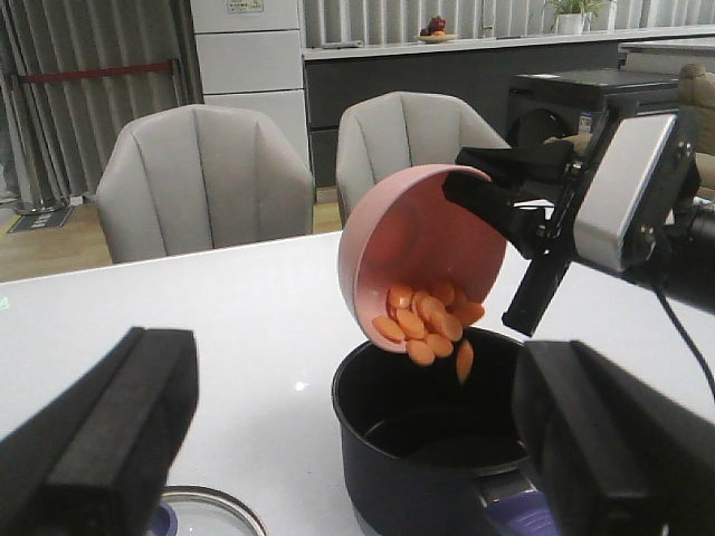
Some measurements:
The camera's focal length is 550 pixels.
Judging by eye, pixel 358,333 is 64.0 centimetres from the camera.
Pixel 430,259 has a depth from the camera of 40.6 centimetres.
The camera's distance to pixel 661,278 comes out to 30.0 centimetres.
The depth of pixel 283,156 is 129.3 centimetres.
Comparing pixel 346,281 with pixel 278,497, the nearer to the camera is pixel 346,281.
